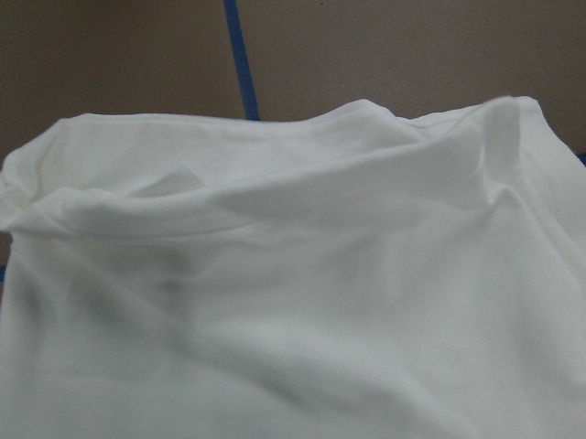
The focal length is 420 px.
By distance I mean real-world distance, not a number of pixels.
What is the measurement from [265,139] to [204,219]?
7.0 centimetres

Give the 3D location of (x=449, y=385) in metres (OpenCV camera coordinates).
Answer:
(0.079, 0.085, 0.215)

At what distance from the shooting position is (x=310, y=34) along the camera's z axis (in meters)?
0.332

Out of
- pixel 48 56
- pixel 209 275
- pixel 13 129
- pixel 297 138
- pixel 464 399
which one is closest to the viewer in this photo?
pixel 464 399

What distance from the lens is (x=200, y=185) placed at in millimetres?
262

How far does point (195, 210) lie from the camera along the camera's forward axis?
0.248m

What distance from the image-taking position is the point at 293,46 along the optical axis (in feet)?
1.072

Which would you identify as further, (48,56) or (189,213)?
(48,56)

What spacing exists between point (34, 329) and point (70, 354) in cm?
2.6

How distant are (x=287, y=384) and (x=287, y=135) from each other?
154 mm

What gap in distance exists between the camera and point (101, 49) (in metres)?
0.337

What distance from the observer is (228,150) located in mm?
277

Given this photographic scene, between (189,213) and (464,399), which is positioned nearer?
(464,399)

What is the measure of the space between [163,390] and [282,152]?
0.156 meters

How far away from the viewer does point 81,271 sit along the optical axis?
0.810 ft

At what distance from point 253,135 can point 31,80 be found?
7.42 inches

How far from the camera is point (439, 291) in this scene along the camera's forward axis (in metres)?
0.237

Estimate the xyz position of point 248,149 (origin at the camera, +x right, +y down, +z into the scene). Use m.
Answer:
(-0.030, -0.045, 0.277)

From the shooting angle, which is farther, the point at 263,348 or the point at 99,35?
the point at 99,35

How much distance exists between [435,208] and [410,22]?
0.168m

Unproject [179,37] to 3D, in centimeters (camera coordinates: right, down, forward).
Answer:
(-9.1, -14.5, 33.9)

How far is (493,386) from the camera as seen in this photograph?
0.220 meters

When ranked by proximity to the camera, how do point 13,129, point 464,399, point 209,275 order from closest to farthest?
point 464,399 < point 209,275 < point 13,129
